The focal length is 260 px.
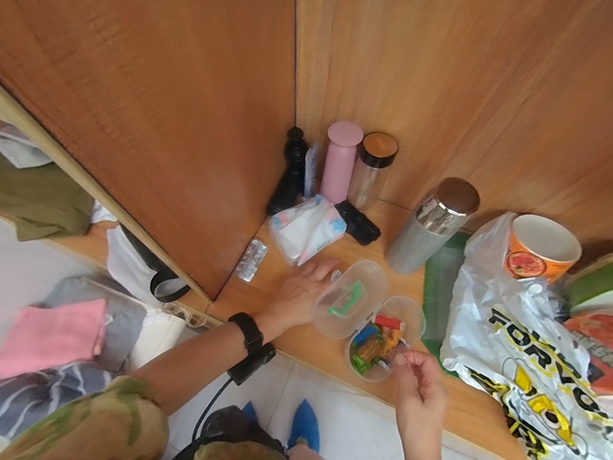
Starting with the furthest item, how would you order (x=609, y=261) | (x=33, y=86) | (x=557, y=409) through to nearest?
(x=609, y=261), (x=557, y=409), (x=33, y=86)

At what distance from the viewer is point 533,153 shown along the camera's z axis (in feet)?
1.319

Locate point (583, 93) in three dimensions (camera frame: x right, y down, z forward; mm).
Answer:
(338, -165, 319)

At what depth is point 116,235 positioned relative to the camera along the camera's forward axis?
0.527 m

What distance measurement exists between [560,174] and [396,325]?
0.350 meters

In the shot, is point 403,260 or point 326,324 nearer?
point 326,324

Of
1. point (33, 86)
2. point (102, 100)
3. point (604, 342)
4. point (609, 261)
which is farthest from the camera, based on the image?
point (609, 261)

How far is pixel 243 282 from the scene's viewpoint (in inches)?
19.80

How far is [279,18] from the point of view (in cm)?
34.4

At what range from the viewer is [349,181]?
0.549 m

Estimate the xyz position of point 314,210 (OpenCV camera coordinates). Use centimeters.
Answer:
(1.5, -4.0, 53.0)

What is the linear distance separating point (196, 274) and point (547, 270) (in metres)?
0.559

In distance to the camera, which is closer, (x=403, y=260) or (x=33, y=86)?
(x=33, y=86)

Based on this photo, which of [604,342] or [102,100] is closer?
[102,100]

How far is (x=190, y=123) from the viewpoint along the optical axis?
0.838 ft

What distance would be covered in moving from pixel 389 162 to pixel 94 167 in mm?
417

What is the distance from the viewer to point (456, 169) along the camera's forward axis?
470 millimetres

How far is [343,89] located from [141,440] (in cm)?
52.1

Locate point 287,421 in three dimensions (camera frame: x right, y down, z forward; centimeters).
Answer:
(-7.7, 77.6, 106.3)

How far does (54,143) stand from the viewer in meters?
0.164

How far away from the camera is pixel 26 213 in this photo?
50.5 cm

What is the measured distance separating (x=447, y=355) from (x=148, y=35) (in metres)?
0.510

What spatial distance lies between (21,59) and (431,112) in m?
0.451
